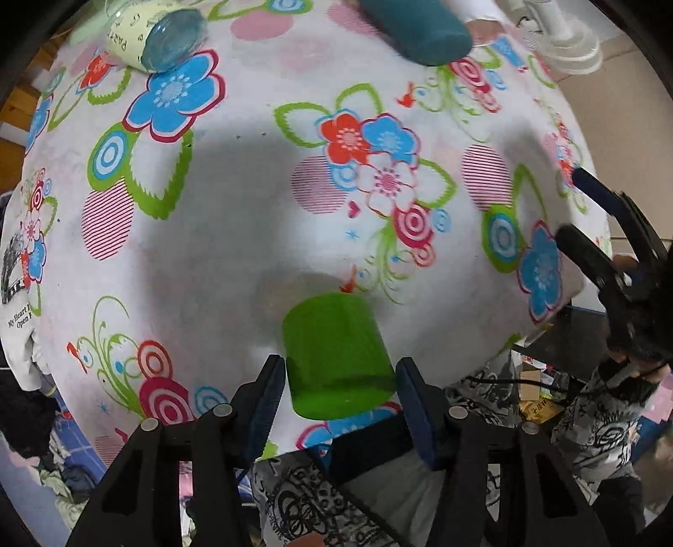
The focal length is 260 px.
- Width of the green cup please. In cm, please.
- About 5 centimeters, judging by the image.
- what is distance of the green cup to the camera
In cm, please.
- About 10 centimeters.
